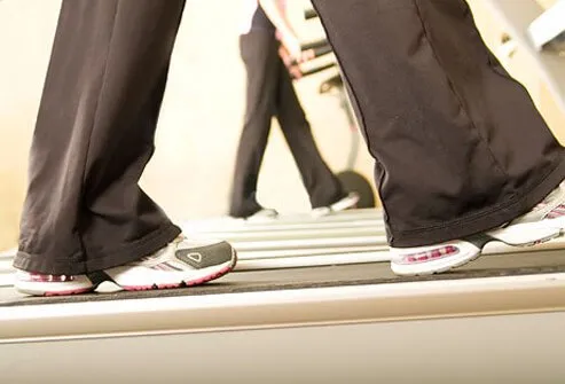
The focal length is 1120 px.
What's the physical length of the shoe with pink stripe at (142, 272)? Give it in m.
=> 0.26 m
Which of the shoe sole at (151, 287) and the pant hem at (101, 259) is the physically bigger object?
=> The shoe sole
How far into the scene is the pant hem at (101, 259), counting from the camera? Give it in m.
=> 1.31 m
